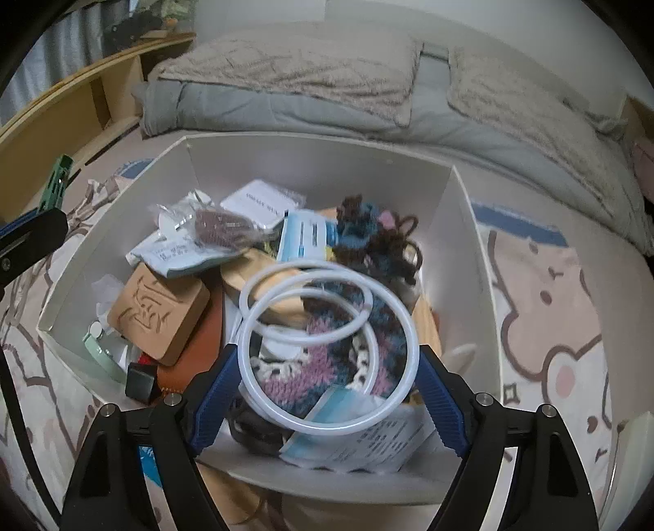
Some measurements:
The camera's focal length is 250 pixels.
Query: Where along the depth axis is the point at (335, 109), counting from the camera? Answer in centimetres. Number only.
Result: 46.2
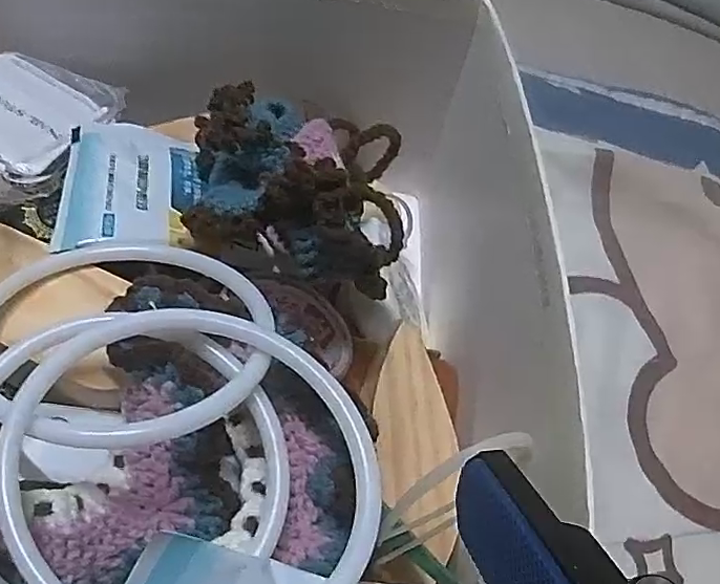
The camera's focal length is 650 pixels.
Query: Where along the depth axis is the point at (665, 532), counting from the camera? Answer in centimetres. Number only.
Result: 23.7
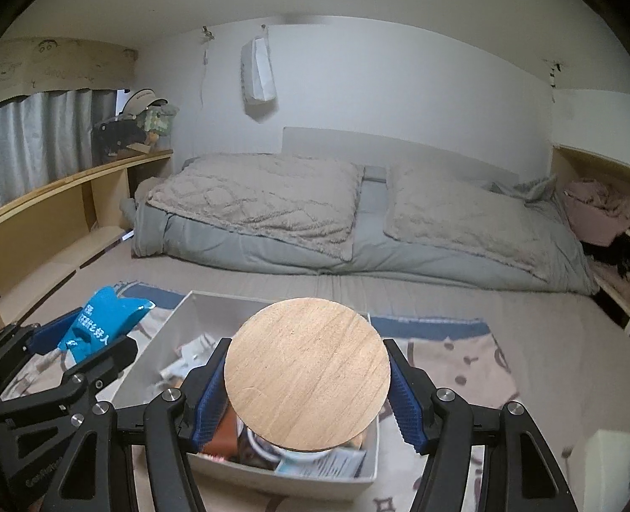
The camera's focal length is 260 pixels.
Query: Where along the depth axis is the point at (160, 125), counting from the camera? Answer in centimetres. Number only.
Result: 87.5
